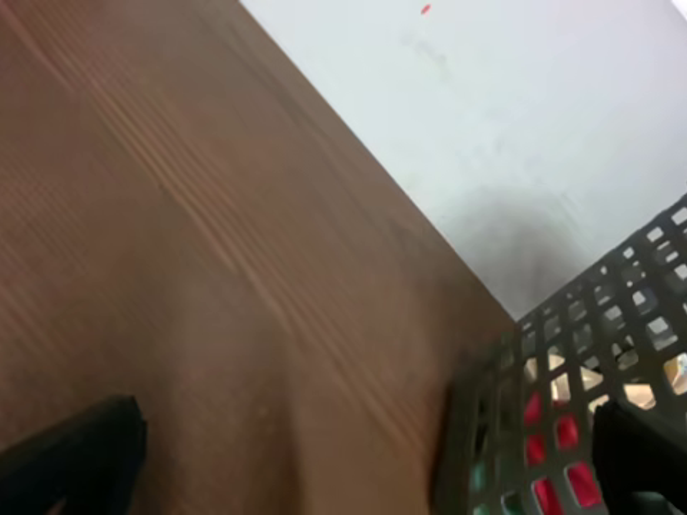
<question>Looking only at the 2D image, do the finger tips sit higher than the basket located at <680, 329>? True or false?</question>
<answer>False.</answer>
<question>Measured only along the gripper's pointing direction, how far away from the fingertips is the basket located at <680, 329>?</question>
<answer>5.4 in more.</answer>
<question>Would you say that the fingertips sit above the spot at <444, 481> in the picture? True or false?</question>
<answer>True.</answer>
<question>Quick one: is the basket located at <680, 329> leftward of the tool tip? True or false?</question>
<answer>False</answer>
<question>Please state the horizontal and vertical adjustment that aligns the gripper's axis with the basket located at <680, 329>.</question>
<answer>You'd move 6.7 in right and 2.9 in down.</answer>
